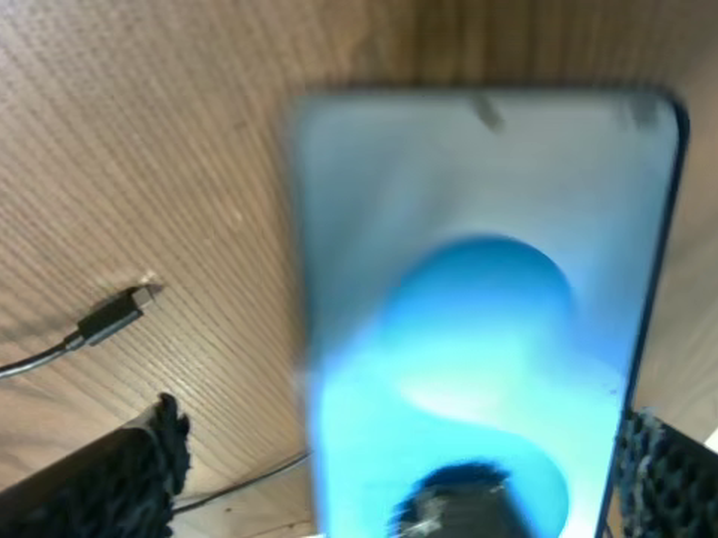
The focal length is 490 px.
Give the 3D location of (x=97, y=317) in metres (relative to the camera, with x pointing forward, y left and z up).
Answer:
(0.209, 0.106, -0.020)

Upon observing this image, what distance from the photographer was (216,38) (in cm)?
14.0

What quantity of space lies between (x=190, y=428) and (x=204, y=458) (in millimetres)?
46

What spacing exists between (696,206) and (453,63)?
173 mm

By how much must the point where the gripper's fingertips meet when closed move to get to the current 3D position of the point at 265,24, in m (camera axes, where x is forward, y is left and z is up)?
(0.044, 0.034, 0.103)

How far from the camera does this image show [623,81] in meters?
0.174

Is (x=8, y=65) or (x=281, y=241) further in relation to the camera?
(x=281, y=241)

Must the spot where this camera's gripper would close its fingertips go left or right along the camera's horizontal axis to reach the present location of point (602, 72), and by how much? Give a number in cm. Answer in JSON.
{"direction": "right", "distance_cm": 8.1}

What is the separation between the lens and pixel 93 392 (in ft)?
0.824

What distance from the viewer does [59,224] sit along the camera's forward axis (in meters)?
0.176

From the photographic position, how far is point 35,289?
7.68 inches

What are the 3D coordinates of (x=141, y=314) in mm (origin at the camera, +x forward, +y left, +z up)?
(211, 90, -19)

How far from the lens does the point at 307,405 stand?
0.308 m

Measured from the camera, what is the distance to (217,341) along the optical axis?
0.242 m

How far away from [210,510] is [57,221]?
307mm

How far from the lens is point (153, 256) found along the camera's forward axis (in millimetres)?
194

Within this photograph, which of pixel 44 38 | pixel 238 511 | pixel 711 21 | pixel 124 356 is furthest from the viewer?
pixel 238 511

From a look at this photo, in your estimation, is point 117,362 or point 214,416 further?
point 214,416

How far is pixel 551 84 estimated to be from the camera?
17.0 cm

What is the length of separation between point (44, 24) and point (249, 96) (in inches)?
2.06

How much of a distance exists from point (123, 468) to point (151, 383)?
7.19 inches

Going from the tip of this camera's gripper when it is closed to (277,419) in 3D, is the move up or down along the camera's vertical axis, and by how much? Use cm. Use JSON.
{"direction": "down", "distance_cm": 6.1}

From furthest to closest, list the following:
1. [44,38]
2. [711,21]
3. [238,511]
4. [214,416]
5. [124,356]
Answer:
[238,511] > [214,416] > [124,356] > [711,21] > [44,38]

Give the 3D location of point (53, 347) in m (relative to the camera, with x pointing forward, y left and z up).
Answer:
(0.212, 0.125, -0.032)

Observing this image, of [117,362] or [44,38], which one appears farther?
[117,362]

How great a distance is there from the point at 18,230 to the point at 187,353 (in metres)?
0.093

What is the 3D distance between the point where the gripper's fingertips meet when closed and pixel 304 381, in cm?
19.9
